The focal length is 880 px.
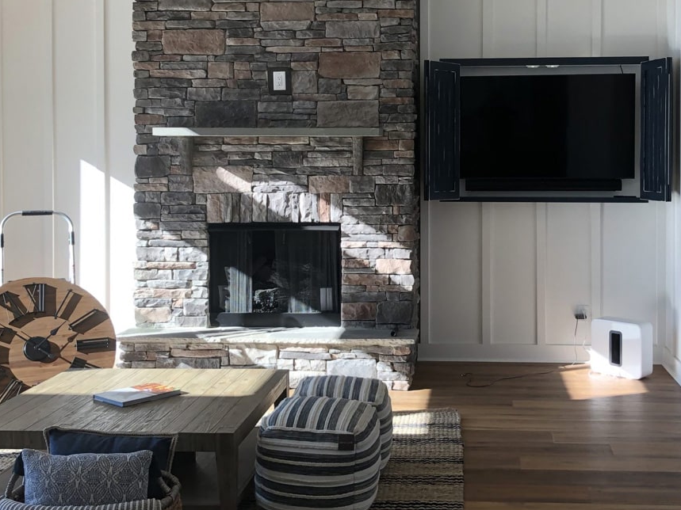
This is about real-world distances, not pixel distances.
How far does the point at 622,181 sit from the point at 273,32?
2549 millimetres

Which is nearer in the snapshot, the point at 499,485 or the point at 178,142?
the point at 499,485

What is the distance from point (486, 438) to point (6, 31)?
14.5ft

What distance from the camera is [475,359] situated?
6.21m

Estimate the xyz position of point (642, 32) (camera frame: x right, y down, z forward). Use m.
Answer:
(2.08, -1.53, 5.84)

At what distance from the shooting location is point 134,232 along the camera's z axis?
6.41m

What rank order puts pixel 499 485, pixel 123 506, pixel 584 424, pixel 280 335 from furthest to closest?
pixel 280 335
pixel 584 424
pixel 499 485
pixel 123 506

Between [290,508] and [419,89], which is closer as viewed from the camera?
[290,508]

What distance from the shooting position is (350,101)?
219 inches

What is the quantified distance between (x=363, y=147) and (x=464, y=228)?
102 cm

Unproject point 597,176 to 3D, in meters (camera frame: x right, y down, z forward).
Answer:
(1.73, -0.53, 5.81)

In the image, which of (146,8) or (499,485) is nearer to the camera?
(499,485)

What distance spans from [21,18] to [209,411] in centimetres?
402

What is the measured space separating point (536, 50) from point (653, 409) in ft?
8.40

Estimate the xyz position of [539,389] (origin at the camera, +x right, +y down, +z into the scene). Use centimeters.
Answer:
(123, 83, 540)

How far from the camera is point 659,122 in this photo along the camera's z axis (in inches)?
216

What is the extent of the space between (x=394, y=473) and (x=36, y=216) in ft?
12.3

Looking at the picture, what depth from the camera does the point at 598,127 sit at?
19.0 ft

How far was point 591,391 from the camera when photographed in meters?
5.31

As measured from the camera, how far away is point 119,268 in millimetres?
6429

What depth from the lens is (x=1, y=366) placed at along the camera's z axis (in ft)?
15.8

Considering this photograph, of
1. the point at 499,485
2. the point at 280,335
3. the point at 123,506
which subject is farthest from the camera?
the point at 280,335

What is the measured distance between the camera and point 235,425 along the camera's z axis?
3.37 metres
